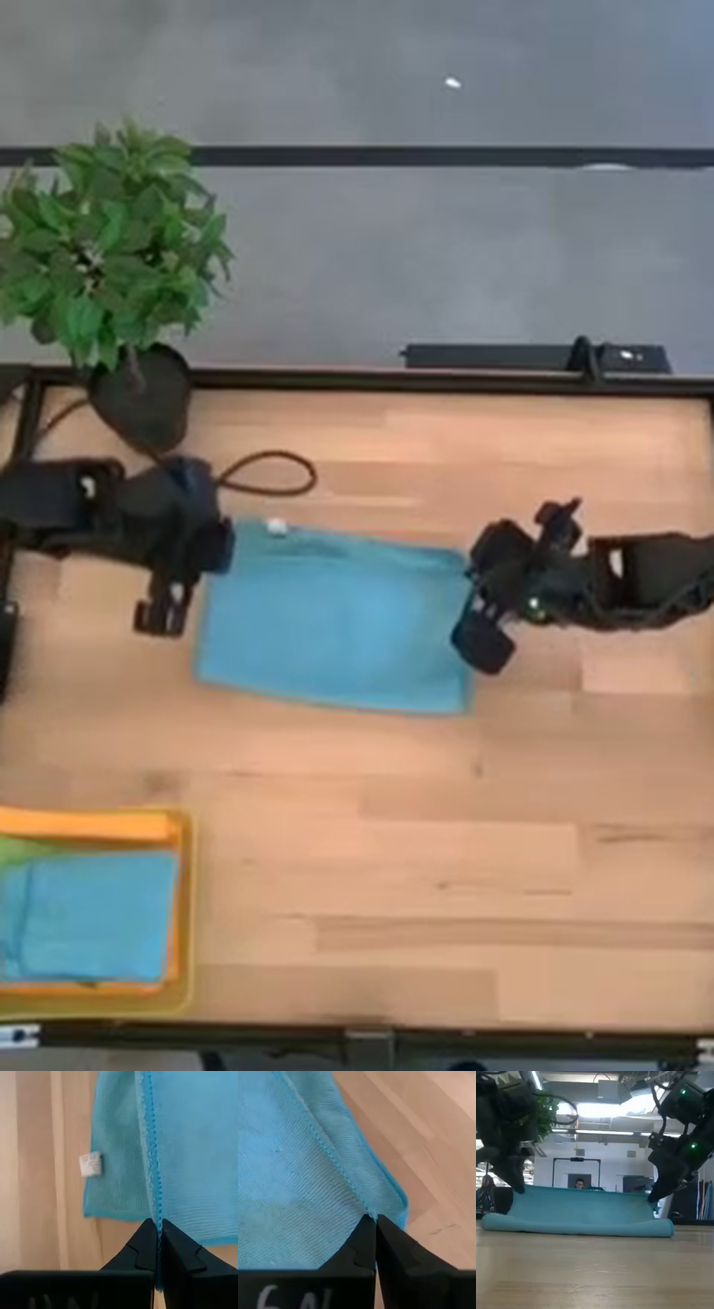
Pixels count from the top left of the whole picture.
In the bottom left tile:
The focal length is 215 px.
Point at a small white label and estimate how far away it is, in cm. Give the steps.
Position in the image: (91, 1164)
Endpoints: (89, 1152), (92, 1176)
Span in pixels = √((92 − 89)² + (1176 − 1152)²) = 24 px
Real span ≈ 2.3 cm
Distance from the camera = focal length × real span ÷ span in pixels = 215 × 2.3 ÷ 24 = 20.6 cm
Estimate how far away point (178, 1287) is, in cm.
6.5
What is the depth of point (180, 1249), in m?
0.071
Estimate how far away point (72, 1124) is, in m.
0.215
